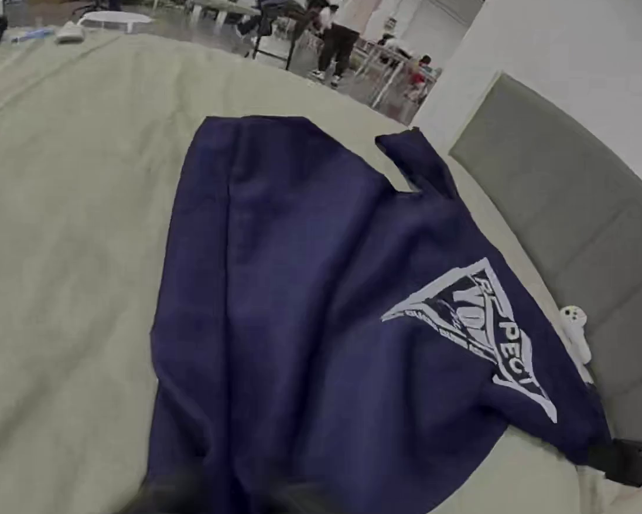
Which has the larger depth value, the point at (184, 200) or the point at (156, 285)?
Answer:
the point at (184, 200)
What depth does the camera see the point at (99, 204) at?
Answer:
approximately 8.9 inches
How far into the scene is the point at (40, 296), counting from the camera?
Answer:
approximately 6.0 inches
Depth to the point at (471, 109), please.
Answer:
approximately 43.8 inches
